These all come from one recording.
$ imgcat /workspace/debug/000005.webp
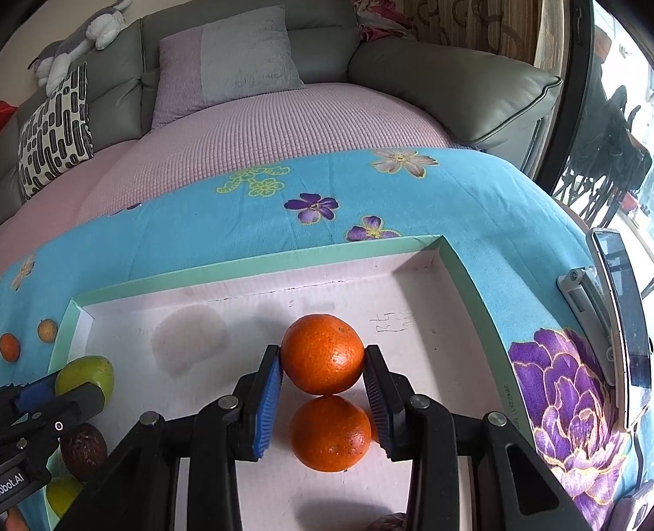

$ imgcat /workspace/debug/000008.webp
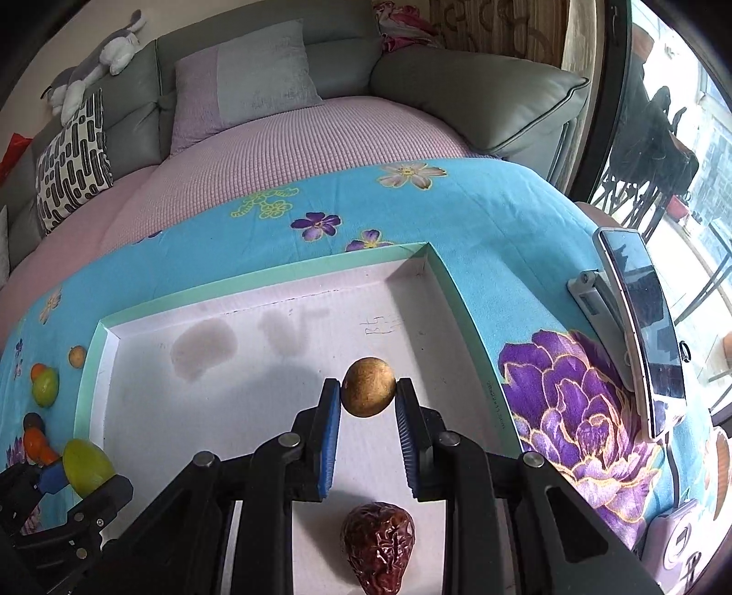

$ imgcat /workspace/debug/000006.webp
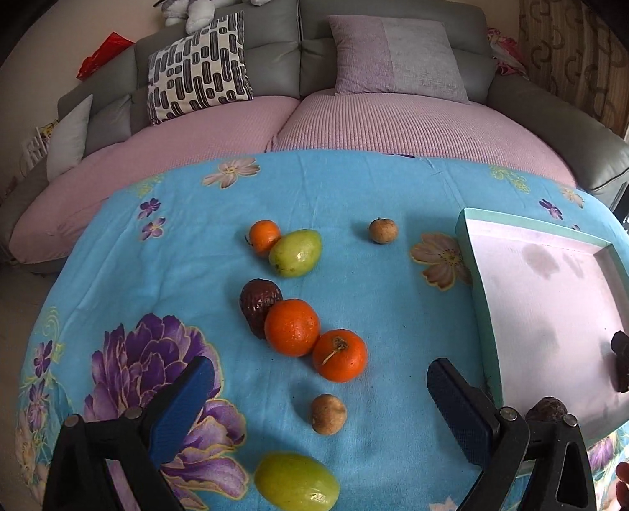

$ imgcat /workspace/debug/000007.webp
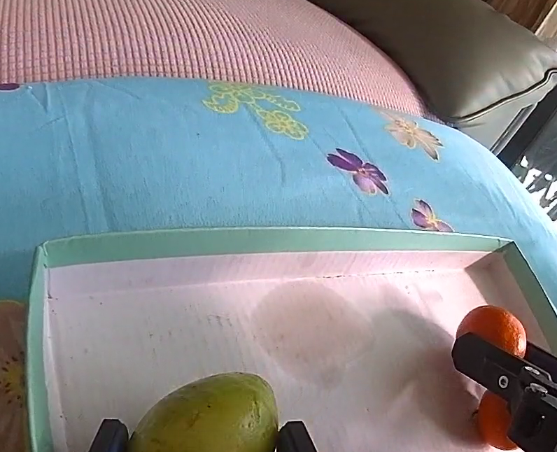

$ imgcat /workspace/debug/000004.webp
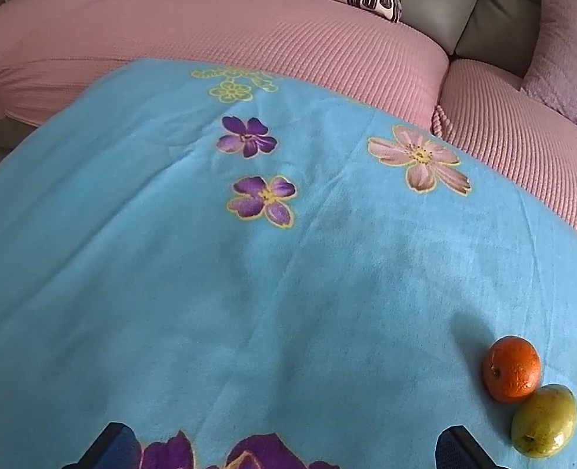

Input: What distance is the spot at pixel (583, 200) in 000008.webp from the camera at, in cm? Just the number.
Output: 64.9
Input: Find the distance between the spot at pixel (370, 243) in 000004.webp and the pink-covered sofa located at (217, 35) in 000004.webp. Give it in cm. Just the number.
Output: 36.4
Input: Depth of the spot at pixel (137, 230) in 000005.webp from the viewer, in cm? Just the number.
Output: 23.3
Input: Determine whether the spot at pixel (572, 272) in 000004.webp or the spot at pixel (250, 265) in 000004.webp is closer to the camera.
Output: spot at pixel (250, 265) in 000004.webp
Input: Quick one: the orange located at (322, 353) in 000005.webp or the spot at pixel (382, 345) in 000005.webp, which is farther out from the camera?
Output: spot at pixel (382, 345) in 000005.webp
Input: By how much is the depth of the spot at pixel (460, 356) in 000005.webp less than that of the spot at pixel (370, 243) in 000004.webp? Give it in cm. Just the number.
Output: 7.0
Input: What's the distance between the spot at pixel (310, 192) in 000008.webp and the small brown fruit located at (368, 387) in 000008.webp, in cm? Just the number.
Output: 24.8
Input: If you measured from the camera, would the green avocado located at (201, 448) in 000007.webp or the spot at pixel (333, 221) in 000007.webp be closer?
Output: green avocado located at (201, 448) in 000007.webp
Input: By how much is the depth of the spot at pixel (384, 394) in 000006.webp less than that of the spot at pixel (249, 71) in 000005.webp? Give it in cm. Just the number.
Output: 35.0
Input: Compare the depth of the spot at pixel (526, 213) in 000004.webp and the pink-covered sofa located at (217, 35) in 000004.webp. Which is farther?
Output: pink-covered sofa located at (217, 35) in 000004.webp
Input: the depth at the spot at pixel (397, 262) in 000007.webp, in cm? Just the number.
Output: 22.4
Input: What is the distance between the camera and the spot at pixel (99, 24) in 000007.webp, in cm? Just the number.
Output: 33.1
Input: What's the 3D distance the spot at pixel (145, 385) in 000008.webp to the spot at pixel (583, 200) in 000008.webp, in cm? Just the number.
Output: 109.2
